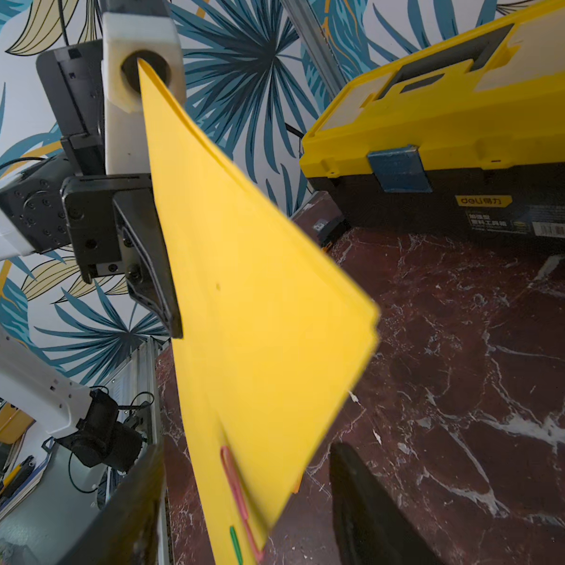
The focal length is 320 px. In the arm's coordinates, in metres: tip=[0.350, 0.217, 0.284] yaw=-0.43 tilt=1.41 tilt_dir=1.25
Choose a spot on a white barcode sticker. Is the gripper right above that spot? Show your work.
White barcode sticker: pixel (549, 230)
Going straight down, the gripper lands: below the image
Error right in the image ~ 0.214 m
Error up in the image ~ 0.234 m
Image right, in the arm's axes = (cos(yaw), sin(yaw)) = (cos(-0.43), sin(-0.43)) = (0.909, -0.417)
Image up, in the arm's axes = (-sin(yaw), cos(yaw)) = (0.417, 0.909)
Move = error right * image right + error up * image up = 0.214 * (0.909, -0.417) + 0.234 * (0.417, 0.909) = (0.292, 0.123) m
New position = tip + move = (0.350, 0.217) + (0.292, 0.123) = (0.642, 0.340) m
Distance to move = sqrt(0.292**2 + 0.123**2) = 0.317 m
Lined up (within 0.02 m)? 0.317 >= 0.02, so no
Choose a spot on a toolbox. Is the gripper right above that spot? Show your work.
Toolbox: pixel (505, 138)
Going straight down, the gripper lands: below the image
Error right in the image ~ 0.192 m
Error up in the image ~ 0.237 m
Image right, in the arm's axes = (cos(yaw), sin(yaw)) = (cos(-0.43), sin(-0.43)) = (0.909, -0.417)
Image up, in the arm's axes = (-sin(yaw), cos(yaw)) = (0.417, 0.909)
Move = error right * image right + error up * image up = 0.192 * (0.909, -0.417) + 0.237 * (0.417, 0.909) = (0.273, 0.135) m
New position = tip + move = (0.350, 0.217) + (0.273, 0.135) = (0.623, 0.352) m
Distance to move = sqrt(0.273**2 + 0.135**2) = 0.305 m
Lined up (within 0.02 m)? 0.305 >= 0.02, so no
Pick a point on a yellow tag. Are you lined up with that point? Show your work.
Yellow tag: pixel (477, 201)
Going straight down, the gripper lands: below the image
Error right in the image ~ 0.177 m
Error up in the image ~ 0.277 m
Image right, in the arm's axes = (cos(yaw), sin(yaw)) = (cos(-0.43), sin(-0.43)) = (0.909, -0.417)
Image up, in the arm's axes = (-sin(yaw), cos(yaw)) = (0.417, 0.909)
Move = error right * image right + error up * image up = 0.177 * (0.909, -0.417) + 0.277 * (0.417, 0.909) = (0.276, 0.178) m
New position = tip + move = (0.350, 0.217) + (0.276, 0.178) = (0.626, 0.395) m
Distance to move = sqrt(0.276**2 + 0.178**2) = 0.328 m
Lined up (within 0.02 m)? 0.328 >= 0.02, so no
